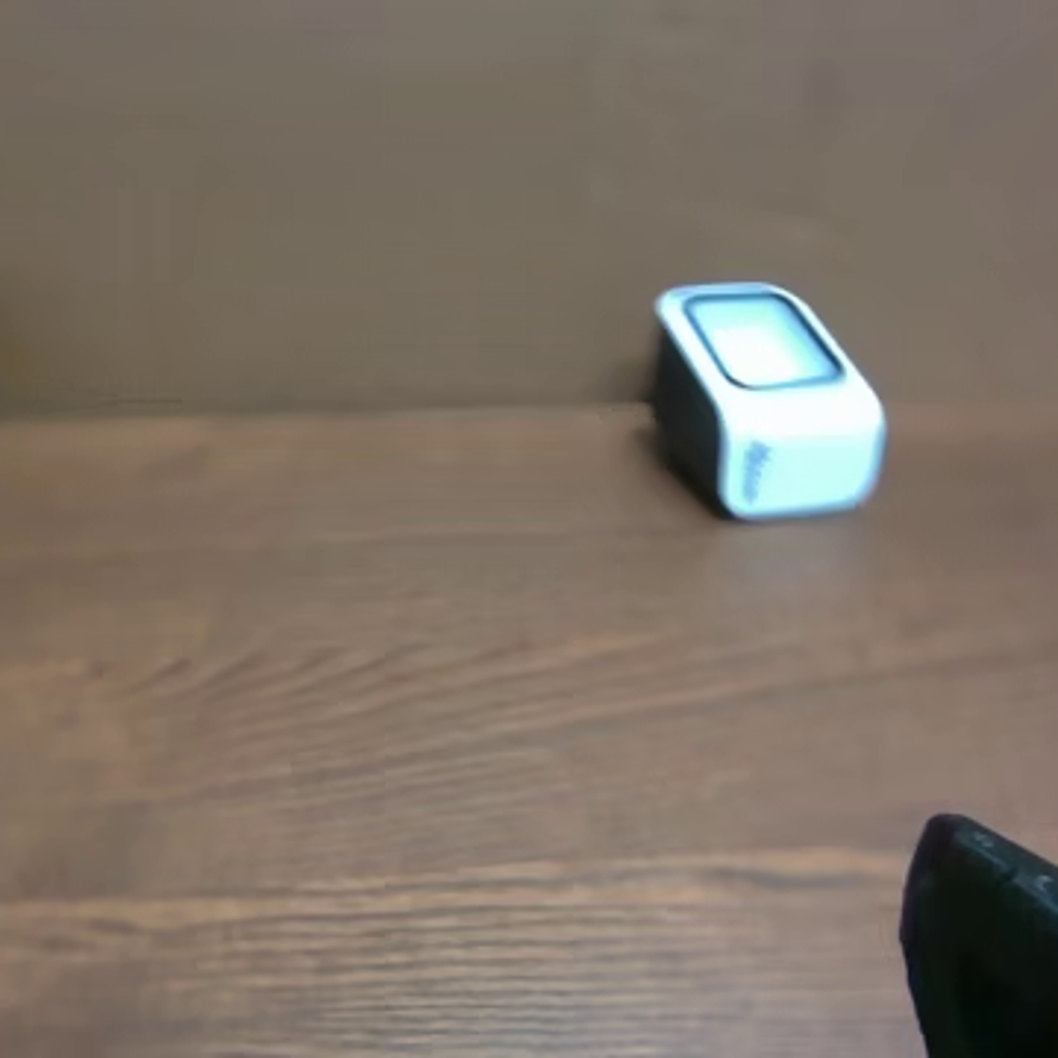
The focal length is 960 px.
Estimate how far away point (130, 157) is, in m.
0.545
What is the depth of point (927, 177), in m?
0.584
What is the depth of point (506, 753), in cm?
35.1
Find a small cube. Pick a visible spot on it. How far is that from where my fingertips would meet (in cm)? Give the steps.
Where the fingertips would meet: at (379, 870), depth ≈ 9.5 cm
Small cube: at (768, 407), depth ≈ 47.8 cm
Ahead = object depth - fingertip depth = 47.8 - 9.5 = 38.3 cm
Right of the fingertips ≈ 19.1 cm
Down from the fingertips ≈ -9.6 cm
Straight-line distance = √(ahead² + right² + down²) = √(38.3² + 19.1² + (-9.6)²) = 43.9 cm
